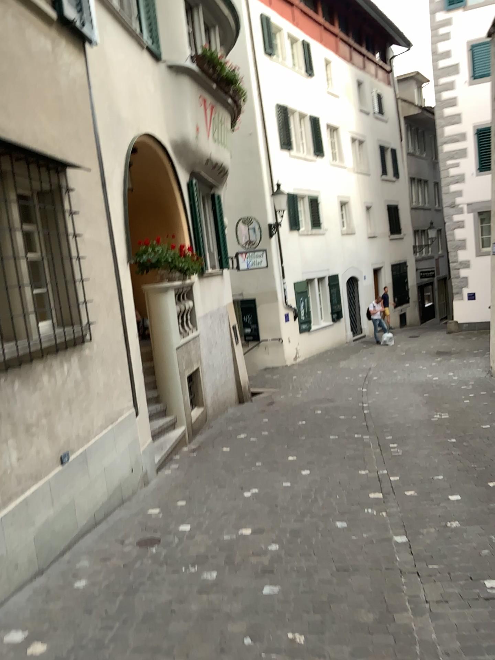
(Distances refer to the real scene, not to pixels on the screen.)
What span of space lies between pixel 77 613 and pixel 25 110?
3475 mm

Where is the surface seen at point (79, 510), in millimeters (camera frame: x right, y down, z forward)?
(-1330, 1439, 4359)

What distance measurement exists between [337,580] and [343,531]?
0.77 meters

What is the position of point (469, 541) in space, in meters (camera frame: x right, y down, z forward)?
(1.49, 1.44, 3.72)

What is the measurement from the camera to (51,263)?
14.0 feet

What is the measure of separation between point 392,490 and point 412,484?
22 centimetres

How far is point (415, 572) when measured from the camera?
11.0 feet

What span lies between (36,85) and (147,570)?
3708 mm

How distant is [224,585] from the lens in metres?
3.36

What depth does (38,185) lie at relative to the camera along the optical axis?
4.21m

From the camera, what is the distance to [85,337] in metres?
4.70

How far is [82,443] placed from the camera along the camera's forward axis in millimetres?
4484

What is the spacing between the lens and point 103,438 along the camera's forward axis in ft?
16.0

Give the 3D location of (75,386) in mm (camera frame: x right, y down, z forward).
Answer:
(-1401, 473, 4457)

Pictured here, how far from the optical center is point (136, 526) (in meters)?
4.52

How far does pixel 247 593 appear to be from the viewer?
128 inches
